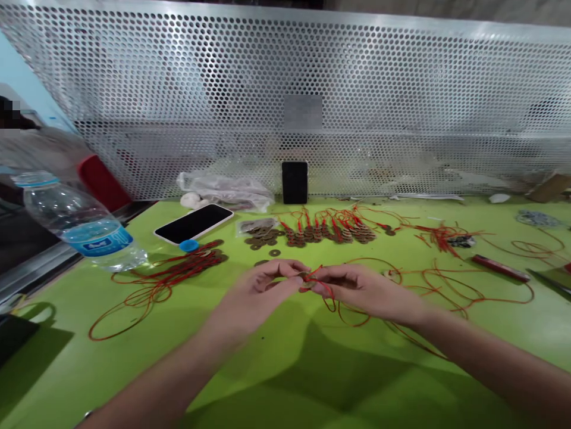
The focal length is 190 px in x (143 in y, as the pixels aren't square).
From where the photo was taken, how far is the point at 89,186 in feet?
4.50

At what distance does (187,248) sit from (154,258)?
60 mm

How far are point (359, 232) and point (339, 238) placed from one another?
0.197 ft

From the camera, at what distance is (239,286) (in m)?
0.19

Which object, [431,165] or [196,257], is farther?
[431,165]

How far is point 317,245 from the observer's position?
0.40m

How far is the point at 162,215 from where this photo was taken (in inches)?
20.76

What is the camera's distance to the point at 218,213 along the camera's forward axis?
59.1 cm

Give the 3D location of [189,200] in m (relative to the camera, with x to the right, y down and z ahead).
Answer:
(-0.254, -0.050, 0.533)

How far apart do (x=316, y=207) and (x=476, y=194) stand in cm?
62.0

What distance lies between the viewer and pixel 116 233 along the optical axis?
329mm

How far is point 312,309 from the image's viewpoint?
0.27 m

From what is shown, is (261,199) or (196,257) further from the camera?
(261,199)

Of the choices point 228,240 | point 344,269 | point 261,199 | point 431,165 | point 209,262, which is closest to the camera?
point 344,269

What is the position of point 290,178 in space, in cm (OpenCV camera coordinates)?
(1.6, -13.8, 53.8)

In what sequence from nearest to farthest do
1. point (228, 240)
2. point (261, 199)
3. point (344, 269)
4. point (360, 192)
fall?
point (344, 269) → point (228, 240) → point (261, 199) → point (360, 192)

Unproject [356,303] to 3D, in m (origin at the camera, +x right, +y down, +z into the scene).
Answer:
(0.070, 0.117, 0.179)

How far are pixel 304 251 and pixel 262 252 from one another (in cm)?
8.6

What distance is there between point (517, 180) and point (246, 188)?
44.38 inches

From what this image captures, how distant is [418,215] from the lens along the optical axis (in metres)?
0.49

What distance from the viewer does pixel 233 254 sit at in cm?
38.9

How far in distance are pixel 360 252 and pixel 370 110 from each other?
0.44 metres
